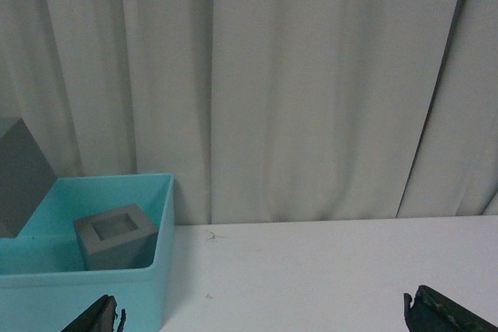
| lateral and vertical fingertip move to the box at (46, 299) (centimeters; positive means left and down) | [19, 20] |
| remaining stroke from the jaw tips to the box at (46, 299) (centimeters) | 21 |
